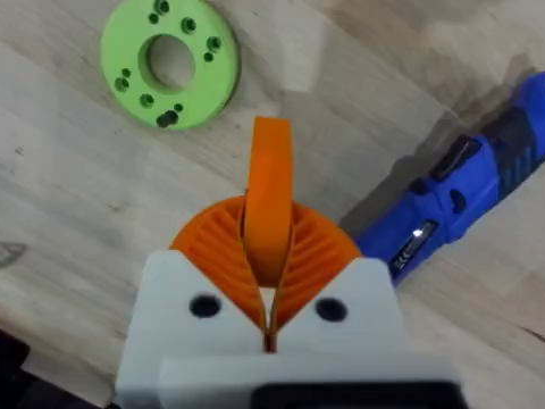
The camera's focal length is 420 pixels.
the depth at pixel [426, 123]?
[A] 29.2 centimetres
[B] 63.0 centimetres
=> A
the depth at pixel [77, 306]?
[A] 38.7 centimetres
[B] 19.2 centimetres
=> A
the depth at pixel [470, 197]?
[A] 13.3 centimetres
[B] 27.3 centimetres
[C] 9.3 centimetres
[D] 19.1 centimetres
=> B
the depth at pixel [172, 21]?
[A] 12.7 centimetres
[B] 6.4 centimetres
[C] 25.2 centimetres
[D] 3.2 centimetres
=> C
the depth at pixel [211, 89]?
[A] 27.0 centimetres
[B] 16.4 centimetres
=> A
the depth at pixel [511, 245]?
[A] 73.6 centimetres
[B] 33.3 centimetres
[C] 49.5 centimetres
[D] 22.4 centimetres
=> B
